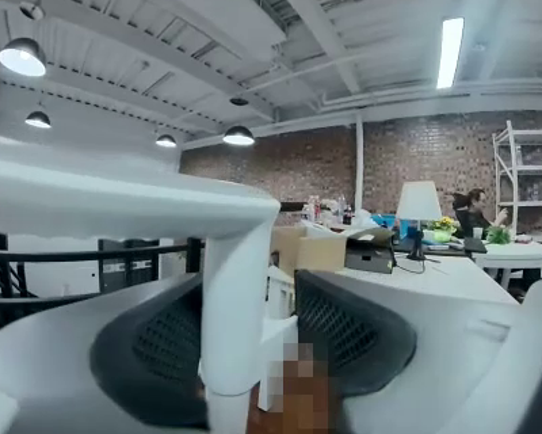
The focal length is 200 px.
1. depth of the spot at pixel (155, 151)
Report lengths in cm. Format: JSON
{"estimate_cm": 479.2}
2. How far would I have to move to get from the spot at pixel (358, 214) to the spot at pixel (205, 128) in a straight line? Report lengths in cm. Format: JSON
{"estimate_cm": 461.1}
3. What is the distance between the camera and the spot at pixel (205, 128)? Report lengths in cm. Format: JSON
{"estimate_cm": 474.1}
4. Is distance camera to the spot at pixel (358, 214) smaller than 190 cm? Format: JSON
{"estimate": true}
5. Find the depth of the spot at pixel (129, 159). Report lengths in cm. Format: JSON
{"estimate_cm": 432.0}
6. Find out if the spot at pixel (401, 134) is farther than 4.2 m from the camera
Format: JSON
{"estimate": false}
